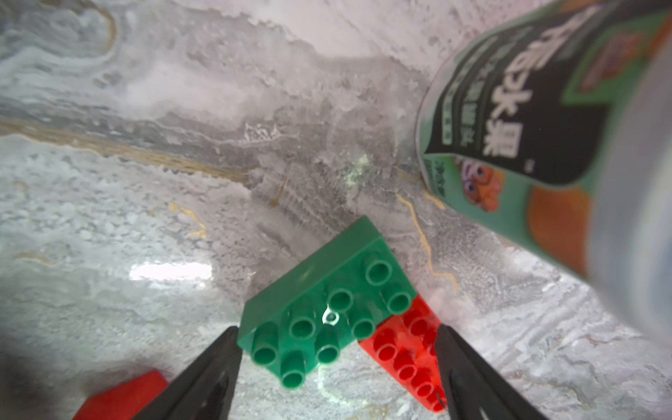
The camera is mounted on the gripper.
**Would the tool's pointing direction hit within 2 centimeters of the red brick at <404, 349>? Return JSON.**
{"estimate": false}

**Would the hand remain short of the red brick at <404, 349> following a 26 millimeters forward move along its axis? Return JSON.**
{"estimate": false}

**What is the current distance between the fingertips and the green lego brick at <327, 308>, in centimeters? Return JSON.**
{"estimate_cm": 1.7}

